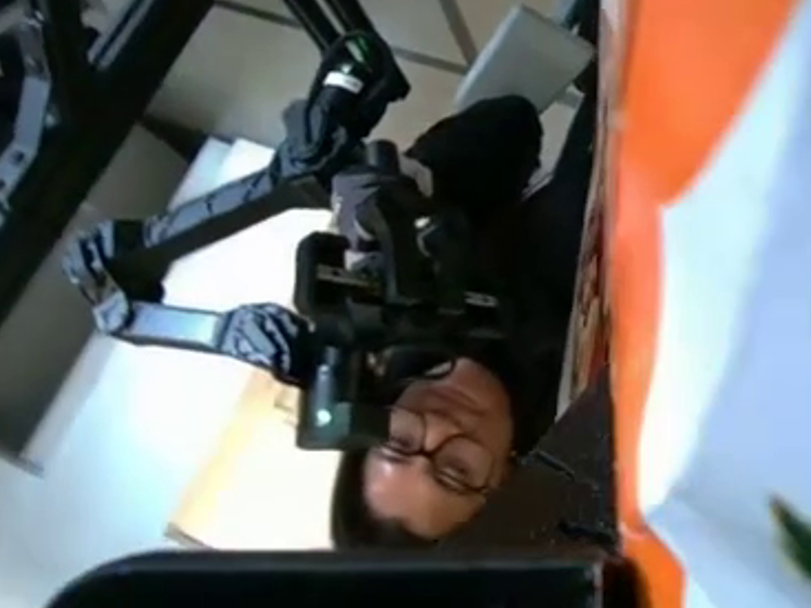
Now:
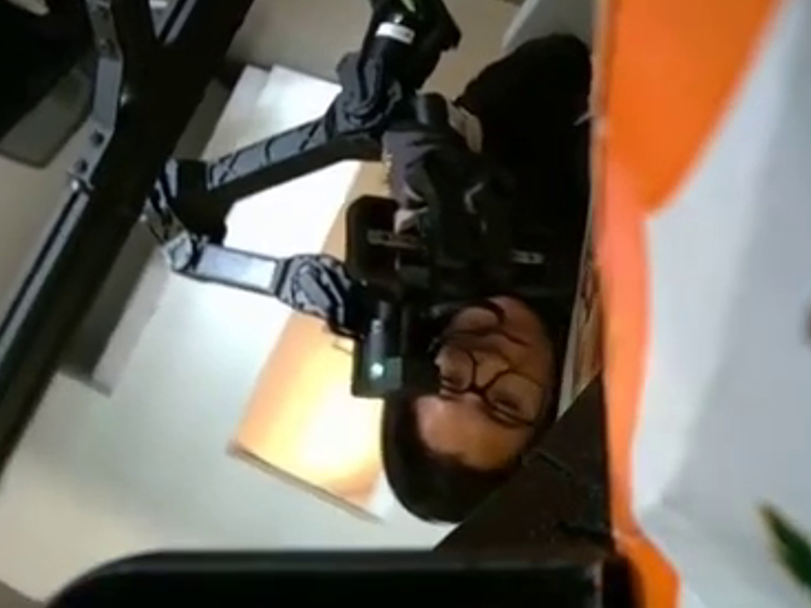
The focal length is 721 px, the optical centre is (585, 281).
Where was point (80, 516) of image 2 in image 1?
out of view
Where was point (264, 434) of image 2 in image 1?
[203, 519]
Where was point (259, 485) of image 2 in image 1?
hidden
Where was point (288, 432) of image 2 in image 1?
[228, 517]
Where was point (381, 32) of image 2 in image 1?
[329, 81]
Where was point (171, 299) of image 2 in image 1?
[108, 382]
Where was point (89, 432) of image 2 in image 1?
[16, 513]
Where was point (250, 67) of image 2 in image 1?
[213, 140]
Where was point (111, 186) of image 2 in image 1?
[31, 206]
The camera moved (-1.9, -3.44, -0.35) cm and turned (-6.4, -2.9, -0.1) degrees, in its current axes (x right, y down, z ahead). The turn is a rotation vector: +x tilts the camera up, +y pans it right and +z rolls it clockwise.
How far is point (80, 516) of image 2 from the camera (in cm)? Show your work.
Match in image 1: out of view, so can't triangulate
Depth by eye ≈ 295.6 cm
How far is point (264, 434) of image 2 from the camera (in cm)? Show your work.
Match in image 1: (203, 519)
Lens distortion: small
Without the rotation = (203, 519) rotated by (6.4, 2.9, 0.1) degrees = (258, 427)
Shift in y = 427 − 434 = -7 px, too small to triangulate
Depth by eye ≈ 294.1 cm
